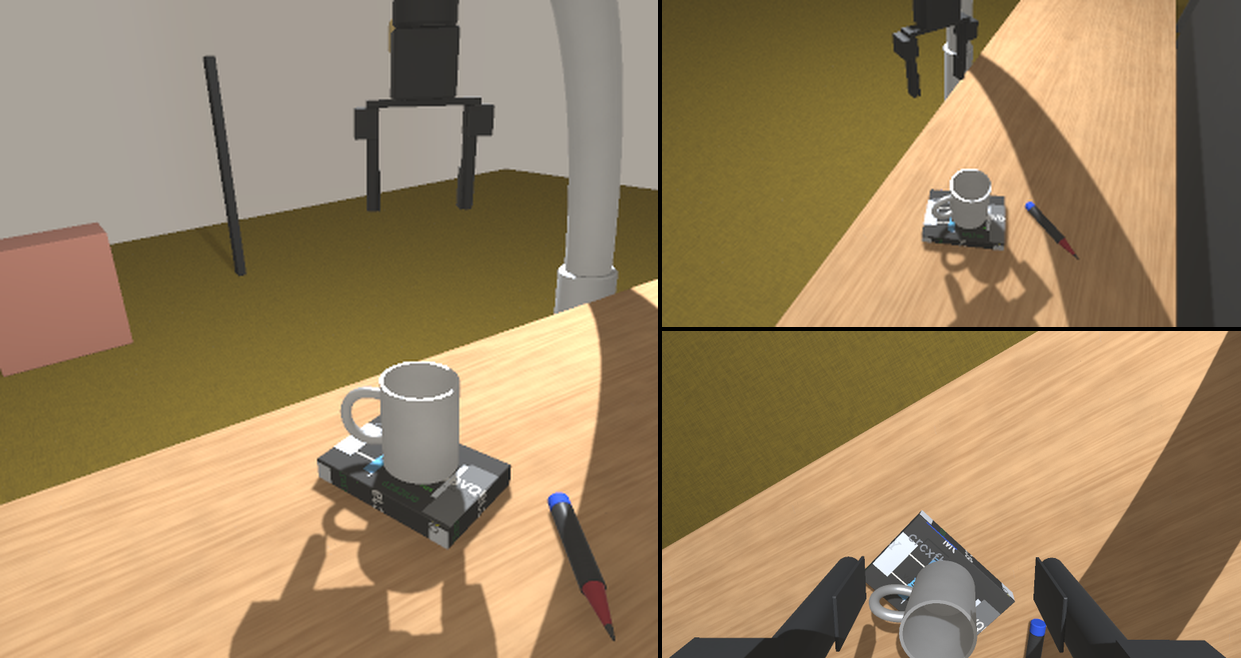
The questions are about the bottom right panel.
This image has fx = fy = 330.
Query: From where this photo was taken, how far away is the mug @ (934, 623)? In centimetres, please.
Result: roughly 35.2cm
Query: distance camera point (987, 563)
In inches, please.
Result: roughly 15.0in
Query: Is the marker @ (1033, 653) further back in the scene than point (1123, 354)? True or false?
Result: true
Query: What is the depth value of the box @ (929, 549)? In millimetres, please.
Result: roughly 357mm
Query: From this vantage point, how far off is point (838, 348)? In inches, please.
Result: roughly 43.3in
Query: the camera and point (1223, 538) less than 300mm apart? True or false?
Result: false
